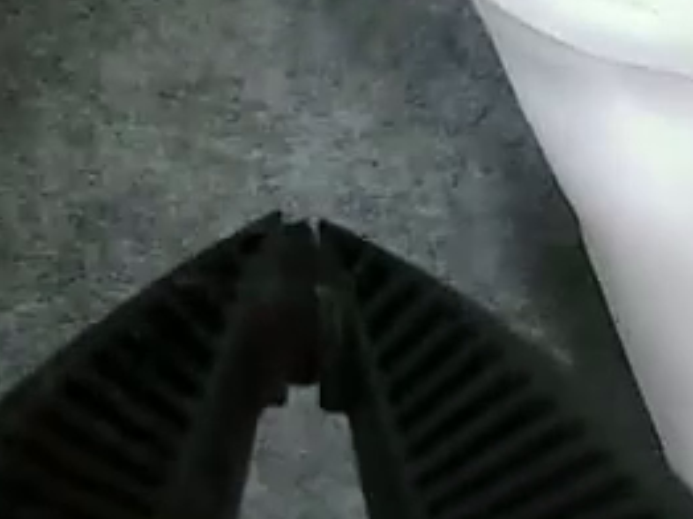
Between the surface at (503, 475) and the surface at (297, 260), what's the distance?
4.0 cm

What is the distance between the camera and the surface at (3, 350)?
20.7 cm

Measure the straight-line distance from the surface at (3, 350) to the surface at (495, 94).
9.4 cm

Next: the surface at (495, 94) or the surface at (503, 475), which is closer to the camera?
The surface at (503, 475)

